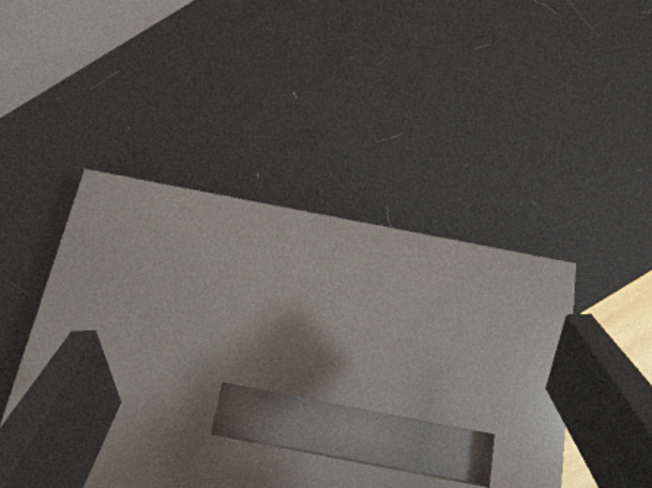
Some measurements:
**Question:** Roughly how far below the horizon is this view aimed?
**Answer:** Around 74°

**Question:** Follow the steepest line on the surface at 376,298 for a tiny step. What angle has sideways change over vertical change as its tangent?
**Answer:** Around 90°

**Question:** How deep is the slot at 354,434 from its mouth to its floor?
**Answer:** Around 0.6 cm

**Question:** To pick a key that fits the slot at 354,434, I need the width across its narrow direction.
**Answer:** Around 1.6 cm

